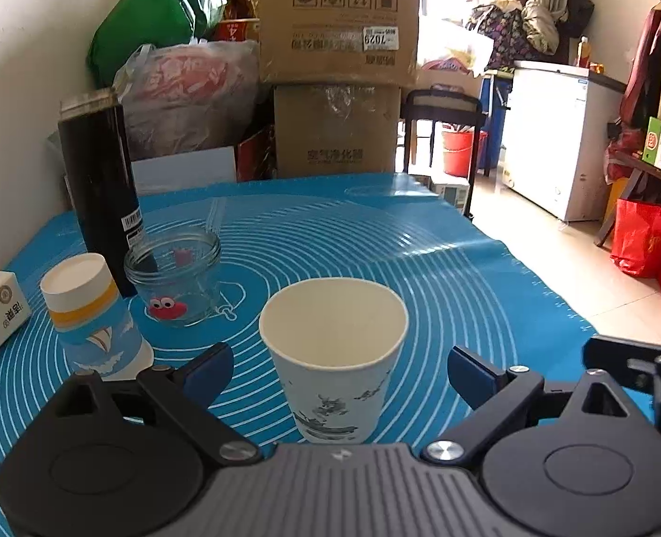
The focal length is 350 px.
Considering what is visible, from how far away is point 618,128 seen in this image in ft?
3.92

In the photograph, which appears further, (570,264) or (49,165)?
(570,264)

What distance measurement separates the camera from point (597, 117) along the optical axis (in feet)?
4.04

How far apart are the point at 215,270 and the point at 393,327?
16.6 cm

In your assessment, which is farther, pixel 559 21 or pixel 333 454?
pixel 559 21

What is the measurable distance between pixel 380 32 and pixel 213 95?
1.048ft

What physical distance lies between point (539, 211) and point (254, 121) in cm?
163.0

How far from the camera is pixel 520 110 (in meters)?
1.72

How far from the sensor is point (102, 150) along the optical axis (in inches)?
9.53

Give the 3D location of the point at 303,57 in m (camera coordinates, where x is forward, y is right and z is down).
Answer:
(0.478, -0.045, -0.326)

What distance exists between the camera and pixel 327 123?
2.019ft

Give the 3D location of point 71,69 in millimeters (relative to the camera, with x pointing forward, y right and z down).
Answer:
(513, -562, -419)

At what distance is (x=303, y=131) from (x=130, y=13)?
1.585ft

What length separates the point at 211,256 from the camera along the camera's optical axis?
26.1cm

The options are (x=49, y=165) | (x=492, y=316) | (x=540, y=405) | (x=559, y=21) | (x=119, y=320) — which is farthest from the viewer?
(x=559, y=21)

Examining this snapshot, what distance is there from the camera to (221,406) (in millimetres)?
203

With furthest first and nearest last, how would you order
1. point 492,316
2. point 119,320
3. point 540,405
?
point 492,316
point 119,320
point 540,405

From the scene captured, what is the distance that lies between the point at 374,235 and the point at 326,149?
0.999 ft

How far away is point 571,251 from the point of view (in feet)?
4.22

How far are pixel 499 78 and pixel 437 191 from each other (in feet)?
5.64

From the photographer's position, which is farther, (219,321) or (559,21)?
(559,21)

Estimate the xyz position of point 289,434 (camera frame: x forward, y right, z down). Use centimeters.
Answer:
(18.6, -2.4, 9.5)

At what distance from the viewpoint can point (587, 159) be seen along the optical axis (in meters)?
1.35
